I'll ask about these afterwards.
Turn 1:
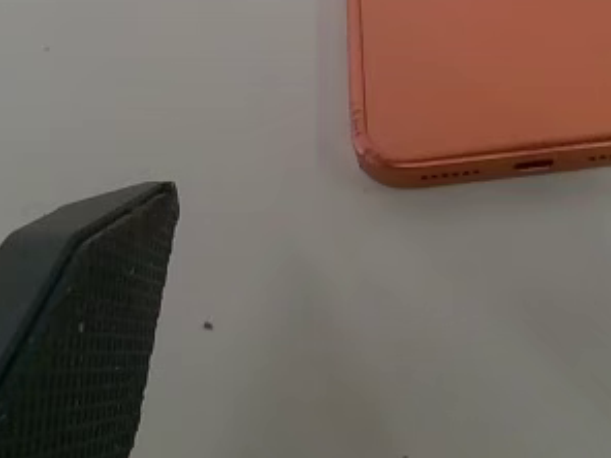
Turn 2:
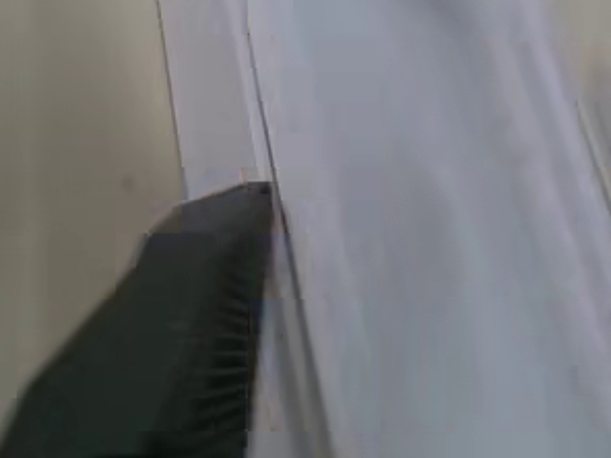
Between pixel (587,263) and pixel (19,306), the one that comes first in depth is pixel (19,306).
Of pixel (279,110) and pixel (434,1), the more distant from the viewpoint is pixel (434,1).
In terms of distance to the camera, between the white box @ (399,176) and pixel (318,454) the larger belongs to the white box @ (399,176).
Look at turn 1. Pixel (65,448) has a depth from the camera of 0.073 m.
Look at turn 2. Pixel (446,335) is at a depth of 0.143 m.
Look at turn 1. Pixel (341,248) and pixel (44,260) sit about 0.095 m from each other.
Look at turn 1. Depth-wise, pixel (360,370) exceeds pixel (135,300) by 0.054 m.
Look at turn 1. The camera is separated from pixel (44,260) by 0.075 m.
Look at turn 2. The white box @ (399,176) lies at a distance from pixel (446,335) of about 0.030 m.
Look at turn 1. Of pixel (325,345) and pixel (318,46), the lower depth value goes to pixel (325,345).
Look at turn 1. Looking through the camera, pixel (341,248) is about 0.165 m away.
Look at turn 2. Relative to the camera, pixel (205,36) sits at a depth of 0.123 m.
